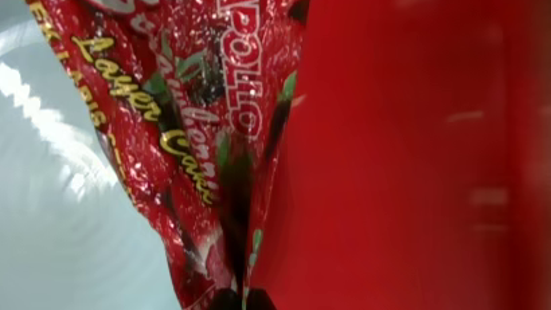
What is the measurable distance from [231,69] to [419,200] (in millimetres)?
132

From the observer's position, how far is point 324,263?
7.84 inches

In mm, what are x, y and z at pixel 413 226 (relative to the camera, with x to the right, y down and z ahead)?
(60, 31, 196)

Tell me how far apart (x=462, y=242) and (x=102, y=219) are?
0.16 m

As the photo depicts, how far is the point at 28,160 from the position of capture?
19.7cm

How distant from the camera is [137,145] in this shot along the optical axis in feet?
0.31

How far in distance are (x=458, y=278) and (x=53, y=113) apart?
196 mm

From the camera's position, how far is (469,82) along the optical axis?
0.19 m

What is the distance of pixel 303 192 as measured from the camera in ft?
0.65

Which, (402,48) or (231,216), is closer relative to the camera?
(231,216)

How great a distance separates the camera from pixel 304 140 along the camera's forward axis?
0.640 feet

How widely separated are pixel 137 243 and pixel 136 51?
12.8 cm

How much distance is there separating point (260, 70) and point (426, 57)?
0.12 meters

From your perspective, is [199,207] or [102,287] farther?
[102,287]

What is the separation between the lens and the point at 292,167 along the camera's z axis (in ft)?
0.64

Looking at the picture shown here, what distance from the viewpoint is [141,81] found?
0.300 ft

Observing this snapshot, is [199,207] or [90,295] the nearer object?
[199,207]

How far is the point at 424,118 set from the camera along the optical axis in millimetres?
192

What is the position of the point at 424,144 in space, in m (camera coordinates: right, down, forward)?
(0.063, -0.005, 0.193)

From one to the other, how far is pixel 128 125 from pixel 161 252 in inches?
4.59

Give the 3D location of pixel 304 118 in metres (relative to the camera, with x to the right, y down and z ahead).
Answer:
(0.012, -0.016, 0.194)
